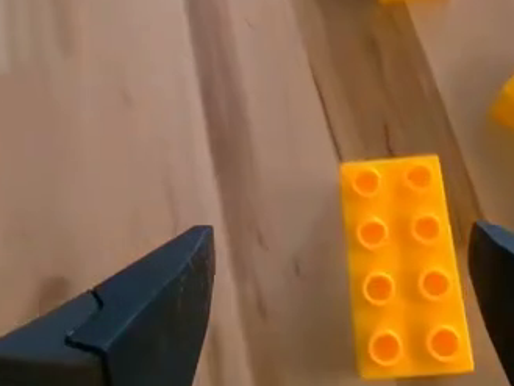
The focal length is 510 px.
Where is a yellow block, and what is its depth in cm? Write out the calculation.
Location: (405, 264)
Endpoints: (394, 158), (416, 377)
Apparent size = √((416 − 394)² + (377 − 158)²) = 220 px
True size ≈ 6.3 cm
Distance = focal length × true size / apparent size = 510 × 6.3 / 220 = 14.6 cm
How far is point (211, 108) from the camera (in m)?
0.196
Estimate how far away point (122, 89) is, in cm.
20.2
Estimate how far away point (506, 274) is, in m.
0.090
